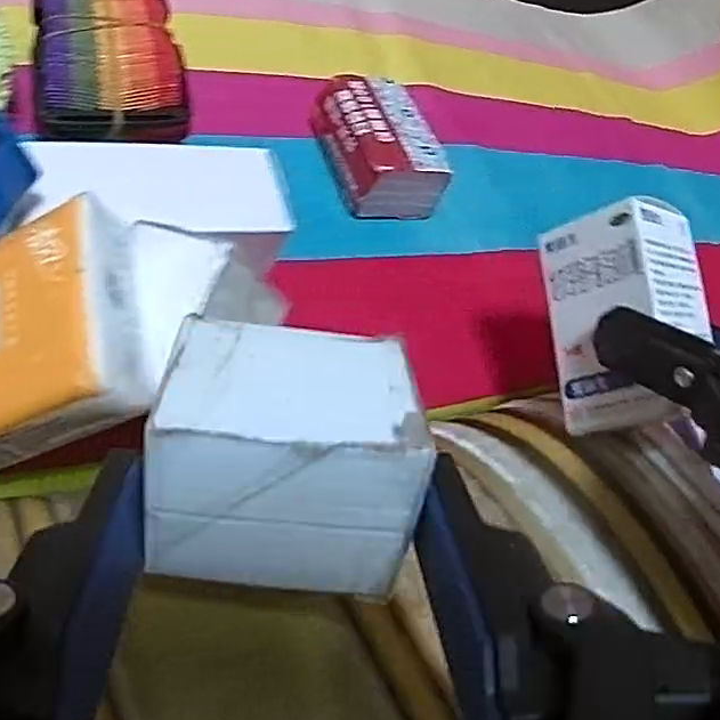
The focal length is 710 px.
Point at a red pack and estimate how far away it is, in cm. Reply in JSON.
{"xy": [379, 143], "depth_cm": 27.2}
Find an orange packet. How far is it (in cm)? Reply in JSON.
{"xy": [8, 338], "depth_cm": 15.0}
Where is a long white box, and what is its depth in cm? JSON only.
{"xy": [156, 183], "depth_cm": 20.7}
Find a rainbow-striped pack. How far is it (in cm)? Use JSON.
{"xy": [107, 63], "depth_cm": 24.1}
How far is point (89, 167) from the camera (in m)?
0.201
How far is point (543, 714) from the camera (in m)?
0.061
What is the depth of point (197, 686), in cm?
11.7
